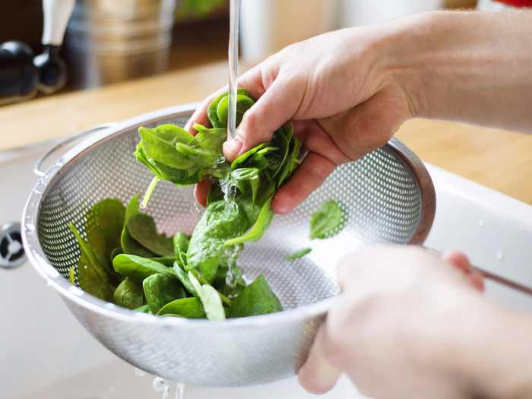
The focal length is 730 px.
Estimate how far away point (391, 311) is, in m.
0.339
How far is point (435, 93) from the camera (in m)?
0.487
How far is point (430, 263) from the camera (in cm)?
34.7
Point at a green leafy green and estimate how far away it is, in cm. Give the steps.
Location: (215, 236)
Opposite edges: (198, 270), (233, 201)
Apparent size = √((233 − 198)² + (270 − 201)²) = 77 px
Actual size ≈ 4.9 cm
Distance = focal length × actual size / apparent size = 730 × 4.9 / 77 = 46.5 cm
